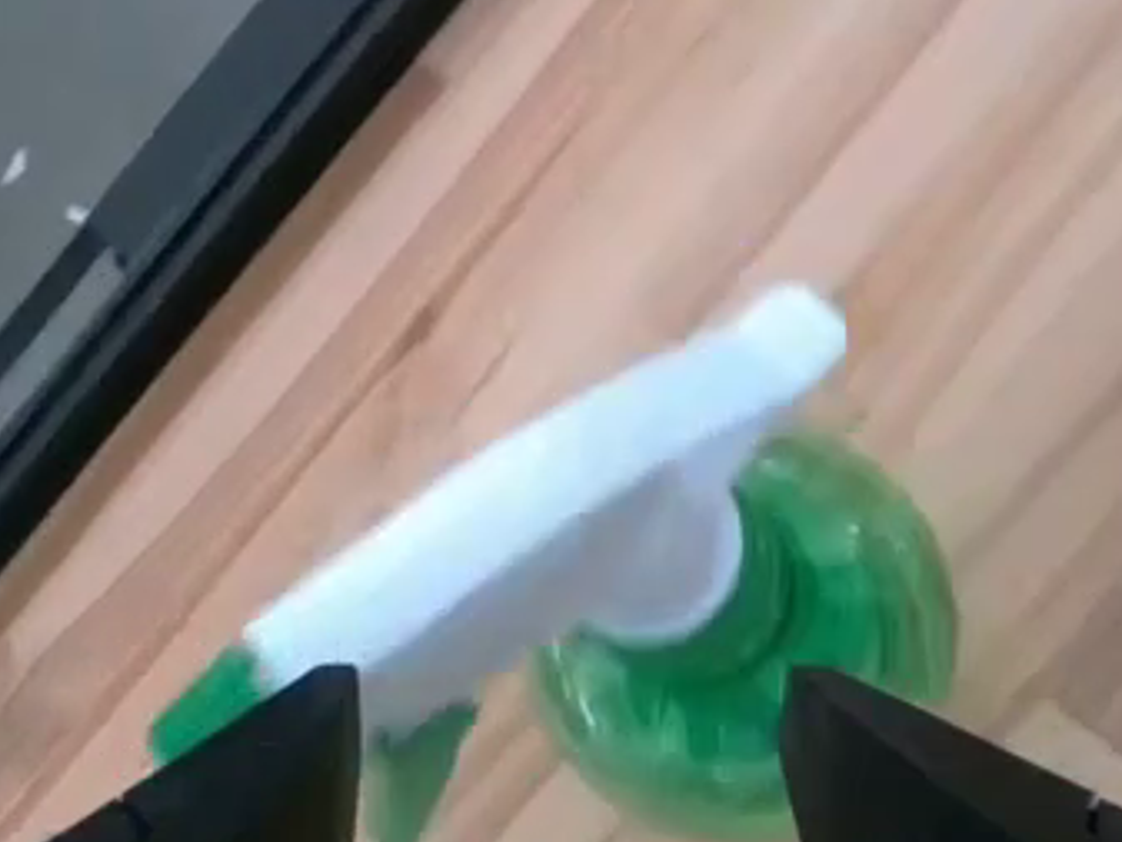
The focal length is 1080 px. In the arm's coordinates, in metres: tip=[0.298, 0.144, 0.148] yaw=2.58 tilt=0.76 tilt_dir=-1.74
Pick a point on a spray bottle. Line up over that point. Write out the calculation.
Spray bottle: pixel (667, 547)
Spot straight below the gripper: (760, 830)
Offset right in the image: about 0.006 m, ignoring height (the point only appears left of the landing spot because of the viewpoint)
Offset up in the image: about 0.025 m
Image right, in the arm's axes = (cos(yaw), sin(yaw)) = (cos(2.58), sin(2.58)) = (-0.846, 0.533)
Image up, in the arm's axes = (-sin(yaw), cos(yaw)) = (-0.533, -0.846)
Move = offset right * image right + offset up * image up = 0.006 * (-0.846, 0.533) + 0.025 * (-0.533, -0.846) = (-0.018, -0.018) m
New position = tip + move = (0.298, 0.144) + (-0.018, -0.018) = (0.280, 0.126) m
Length of the move = sqrt((-0.018)^2 + (-0.018)^2) = 0.025 m
Already lined up (within 0.02 m)? 0.025 >= 0.02, so no
